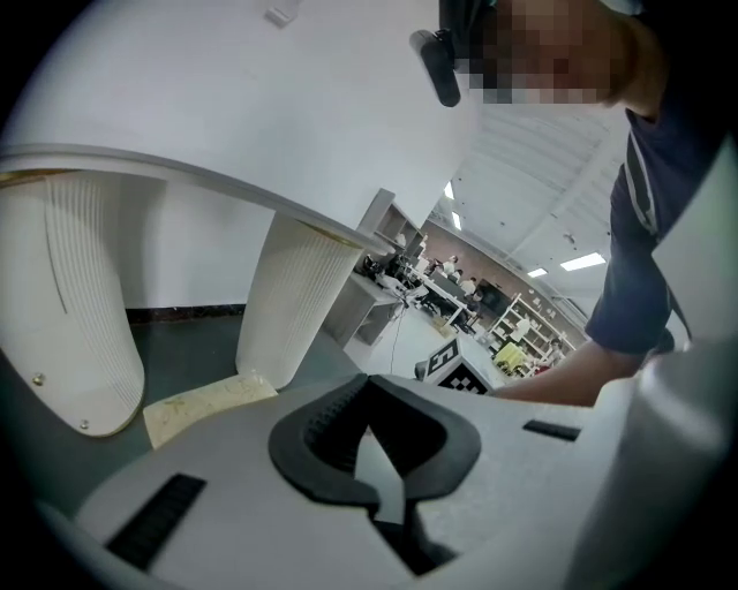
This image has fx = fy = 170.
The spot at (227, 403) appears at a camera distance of 220 mm.
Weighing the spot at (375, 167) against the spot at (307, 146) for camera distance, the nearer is the spot at (307, 146).
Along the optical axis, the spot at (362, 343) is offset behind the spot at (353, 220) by 740 mm.
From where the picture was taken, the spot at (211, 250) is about 585 mm away.
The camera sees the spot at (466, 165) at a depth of 2214 mm.
